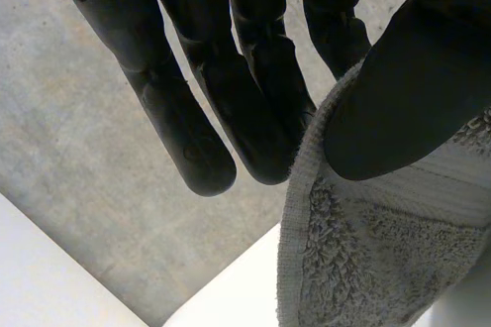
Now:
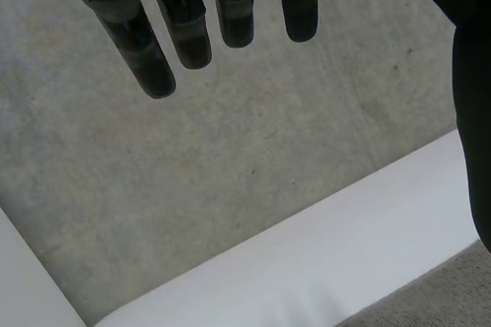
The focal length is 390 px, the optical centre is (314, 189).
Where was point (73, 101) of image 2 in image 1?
[92, 133]
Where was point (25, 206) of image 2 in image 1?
[75, 237]
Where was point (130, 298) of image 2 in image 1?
[185, 299]
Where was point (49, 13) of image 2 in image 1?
[52, 59]
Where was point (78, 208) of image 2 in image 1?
[120, 228]
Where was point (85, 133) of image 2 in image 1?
[109, 159]
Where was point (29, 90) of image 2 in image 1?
[52, 133]
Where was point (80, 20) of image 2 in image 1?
[79, 58]
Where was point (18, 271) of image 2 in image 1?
[84, 293]
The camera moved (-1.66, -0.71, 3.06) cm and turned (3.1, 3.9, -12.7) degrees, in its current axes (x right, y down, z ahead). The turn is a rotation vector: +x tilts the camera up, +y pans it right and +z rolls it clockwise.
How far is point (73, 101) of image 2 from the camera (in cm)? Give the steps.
In image 1: (92, 133)
Lens distortion: small
Corrected for the turn = (92, 133) rotated by (-3.1, -3.9, 12.7) degrees = (74, 101)
Shift in x = 74 − 73 = 1 px, too small to triangulate
Estimated depth ≈ 58.0 cm
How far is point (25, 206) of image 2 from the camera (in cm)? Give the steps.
In image 1: (75, 237)
Lens distortion: small
Corrected for the turn = (75, 237) rotated by (-3.1, -3.9, 12.7) degrees = (28, 201)
Shift in y = 201 − 206 = -5 px, too small to triangulate
Estimated depth ≈ 58.8 cm
